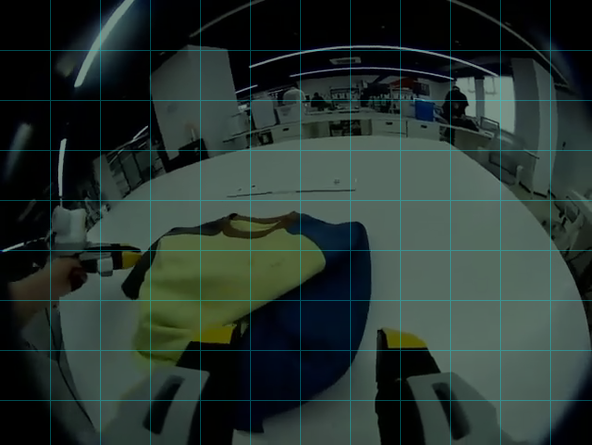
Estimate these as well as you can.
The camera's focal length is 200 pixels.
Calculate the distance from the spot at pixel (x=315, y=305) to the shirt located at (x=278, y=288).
35 millimeters.
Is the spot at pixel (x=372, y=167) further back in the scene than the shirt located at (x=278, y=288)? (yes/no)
Yes.
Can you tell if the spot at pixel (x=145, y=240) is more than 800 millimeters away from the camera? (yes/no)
No.
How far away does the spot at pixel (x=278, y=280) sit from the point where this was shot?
165 millimeters.
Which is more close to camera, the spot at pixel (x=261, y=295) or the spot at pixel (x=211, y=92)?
The spot at pixel (x=261, y=295).
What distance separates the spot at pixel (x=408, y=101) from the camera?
1727 millimeters.
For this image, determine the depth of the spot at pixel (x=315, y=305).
157 millimeters.
